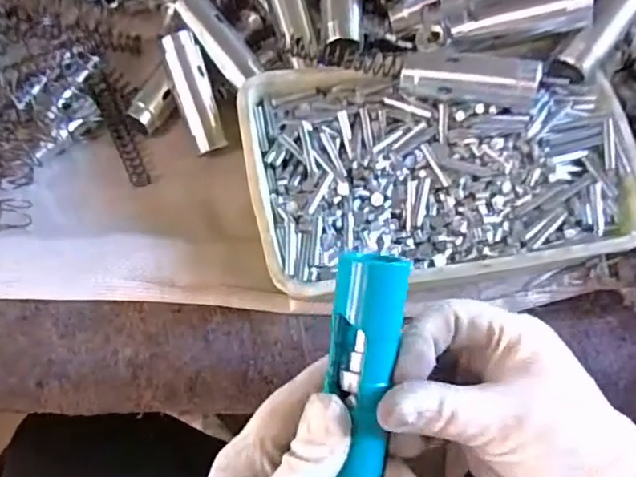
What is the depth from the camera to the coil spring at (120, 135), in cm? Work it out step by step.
Edge pixels: (97, 73), (146, 185)
True size across the view ~ 7.7 cm
Apparent size = sqrt((146 - 97)**2 + (185 - 73)**2) = 122 px
Focal length ~ 590 px
Distance from the camera = focal length * true size / apparent size = 590 * 7.7 / 122 = 37.2 cm
